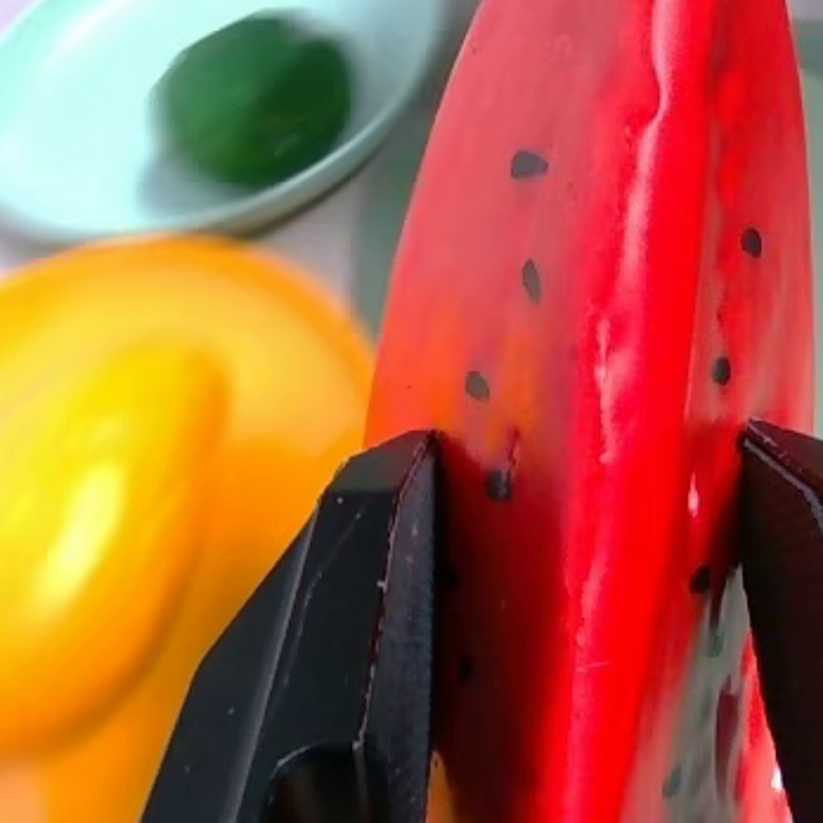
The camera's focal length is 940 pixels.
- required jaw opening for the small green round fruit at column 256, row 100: 62 mm
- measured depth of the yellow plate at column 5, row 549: 230 mm
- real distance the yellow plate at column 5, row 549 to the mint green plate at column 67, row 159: 168 mm
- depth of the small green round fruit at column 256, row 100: 299 mm
